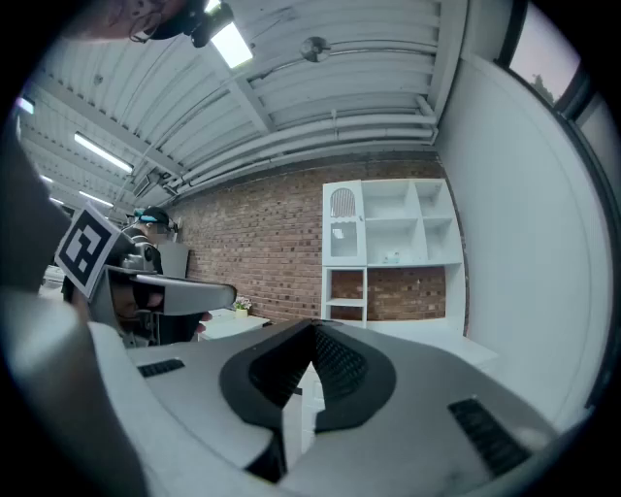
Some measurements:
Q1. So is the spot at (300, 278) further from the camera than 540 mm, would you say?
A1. Yep.

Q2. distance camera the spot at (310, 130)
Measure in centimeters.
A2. Close to 114.6 cm.

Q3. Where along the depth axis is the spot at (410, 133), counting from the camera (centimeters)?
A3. The spot at (410, 133) sits about 100.6 cm away.

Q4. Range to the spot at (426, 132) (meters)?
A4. Close to 0.948 m.

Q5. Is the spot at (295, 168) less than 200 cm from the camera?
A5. Yep.

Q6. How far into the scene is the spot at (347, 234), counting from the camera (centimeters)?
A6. 97.3 cm from the camera.

